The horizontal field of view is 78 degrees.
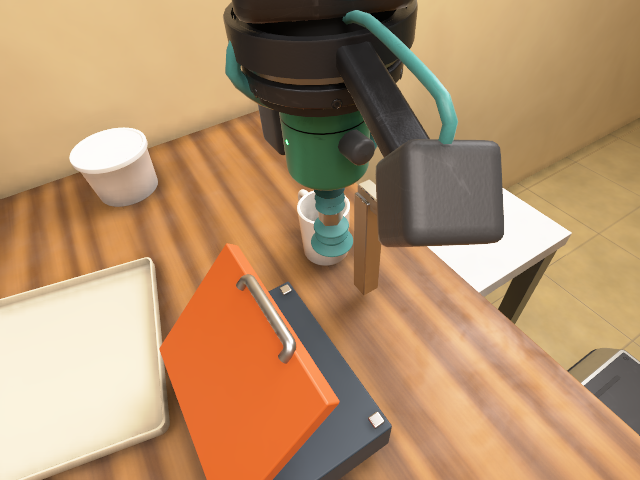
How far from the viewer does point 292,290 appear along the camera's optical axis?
18.56 inches

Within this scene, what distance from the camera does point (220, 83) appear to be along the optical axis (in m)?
0.825

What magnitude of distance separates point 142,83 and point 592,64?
1.683 m

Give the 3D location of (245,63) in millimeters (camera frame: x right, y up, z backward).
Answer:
(-25, 60, -136)

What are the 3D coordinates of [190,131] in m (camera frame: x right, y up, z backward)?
(-0.278, 0.233, -0.854)

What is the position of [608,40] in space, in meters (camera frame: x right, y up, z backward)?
(1.108, 0.766, -1.526)

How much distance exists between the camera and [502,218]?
0.293 ft

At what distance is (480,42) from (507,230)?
2.002 feet

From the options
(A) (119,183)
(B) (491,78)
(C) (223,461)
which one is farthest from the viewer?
(B) (491,78)

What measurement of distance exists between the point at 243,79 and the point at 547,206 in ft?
6.258

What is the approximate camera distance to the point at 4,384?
48.3 centimetres

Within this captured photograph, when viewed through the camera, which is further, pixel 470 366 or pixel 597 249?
pixel 597 249

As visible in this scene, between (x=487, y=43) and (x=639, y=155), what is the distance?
1338 mm

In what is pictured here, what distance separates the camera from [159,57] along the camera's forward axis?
2.410ft

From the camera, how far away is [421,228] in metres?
0.086

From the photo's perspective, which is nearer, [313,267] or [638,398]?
[313,267]

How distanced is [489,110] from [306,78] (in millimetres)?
1454

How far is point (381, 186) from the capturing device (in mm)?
102

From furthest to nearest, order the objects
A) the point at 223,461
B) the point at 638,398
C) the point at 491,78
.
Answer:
1. the point at 491,78
2. the point at 638,398
3. the point at 223,461

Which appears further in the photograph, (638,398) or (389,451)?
(638,398)

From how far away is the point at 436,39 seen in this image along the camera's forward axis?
1064 mm

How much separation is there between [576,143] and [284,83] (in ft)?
7.382

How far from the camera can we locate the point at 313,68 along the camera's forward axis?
12.6 centimetres
